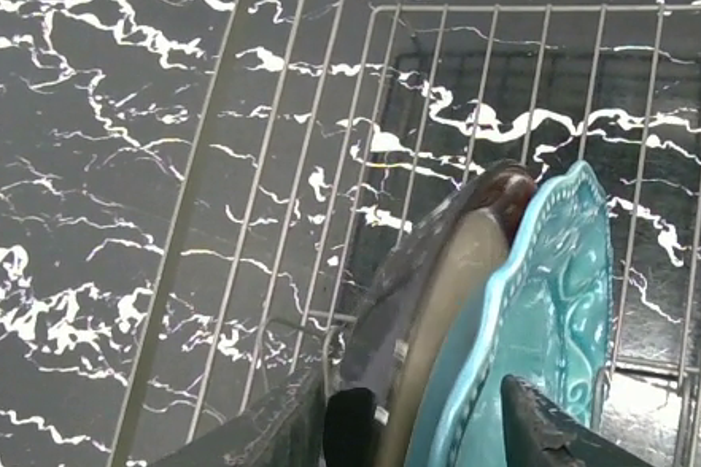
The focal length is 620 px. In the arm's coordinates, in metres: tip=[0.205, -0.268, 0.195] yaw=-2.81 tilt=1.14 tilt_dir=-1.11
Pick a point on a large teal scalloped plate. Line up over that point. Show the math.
Large teal scalloped plate: pixel (547, 301)
Spot straight below the gripper: (417, 391)
Gap right in the image ≈ 0.025 m
Gap up in the image ≈ 0.043 m
Image right, in the arm's axes = (cos(yaw), sin(yaw)) = (cos(-2.81), sin(-2.81)) = (-0.946, -0.326)
Image up, in the arm's axes = (-sin(yaw), cos(yaw)) = (0.326, -0.946)
Move = gap right · image right + gap up · image up = 0.025 · (-0.946, -0.326) + 0.043 · (0.326, -0.946) = (-0.010, -0.049) m
Target = tip + move = (0.205, -0.268) + (-0.010, -0.049) = (0.195, -0.317) m
Distance to move = √((-0.010)² + (-0.049)²) = 0.050 m
Lined up before moving (within 0.02 m)? 0.050 ≥ 0.02, so no
